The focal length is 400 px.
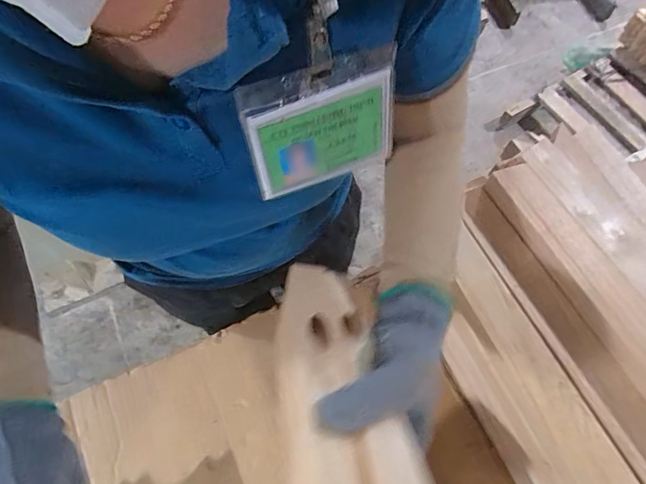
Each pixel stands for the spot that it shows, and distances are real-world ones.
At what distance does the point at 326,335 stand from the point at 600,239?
0.355m

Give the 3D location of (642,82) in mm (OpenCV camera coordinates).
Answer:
(1443, -718, 1803)

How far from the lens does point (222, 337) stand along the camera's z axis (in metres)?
0.581

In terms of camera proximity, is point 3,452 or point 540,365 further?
point 540,365

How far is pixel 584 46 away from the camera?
2.094 m

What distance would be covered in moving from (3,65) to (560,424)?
50.6 centimetres

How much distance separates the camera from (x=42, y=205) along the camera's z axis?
9.62 inches

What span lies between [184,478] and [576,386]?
18.36 inches

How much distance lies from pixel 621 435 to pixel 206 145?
46.3 centimetres

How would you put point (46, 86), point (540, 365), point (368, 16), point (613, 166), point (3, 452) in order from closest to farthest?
1. point (46, 86)
2. point (368, 16)
3. point (3, 452)
4. point (540, 365)
5. point (613, 166)

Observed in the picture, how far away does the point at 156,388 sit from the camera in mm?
548

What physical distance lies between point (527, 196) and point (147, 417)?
21.97 inches

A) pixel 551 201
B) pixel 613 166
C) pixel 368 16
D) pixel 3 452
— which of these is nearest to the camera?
pixel 368 16

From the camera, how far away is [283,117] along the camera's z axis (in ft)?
0.780

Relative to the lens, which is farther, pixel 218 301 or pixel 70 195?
pixel 218 301

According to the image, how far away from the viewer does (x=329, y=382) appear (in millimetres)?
262

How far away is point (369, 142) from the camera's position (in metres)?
0.277

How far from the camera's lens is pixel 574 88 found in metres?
1.807

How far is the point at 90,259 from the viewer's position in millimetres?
1343

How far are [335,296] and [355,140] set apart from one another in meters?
0.135

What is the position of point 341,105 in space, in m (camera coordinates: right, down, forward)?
(0.012, -0.085, 0.248)

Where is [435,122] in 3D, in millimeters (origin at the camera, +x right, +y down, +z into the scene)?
(97, -104, 346)

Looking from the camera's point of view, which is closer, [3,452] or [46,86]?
[46,86]
